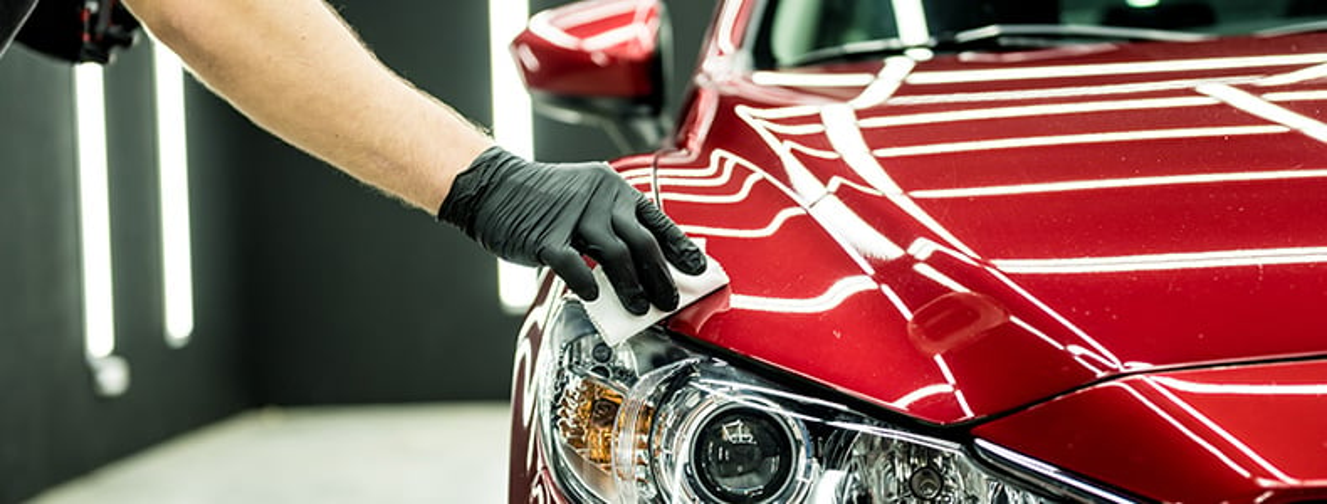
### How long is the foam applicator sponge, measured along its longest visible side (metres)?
0.09 metres

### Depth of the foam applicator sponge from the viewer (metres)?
1.42 metres

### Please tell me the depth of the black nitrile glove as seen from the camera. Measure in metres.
1.54 metres

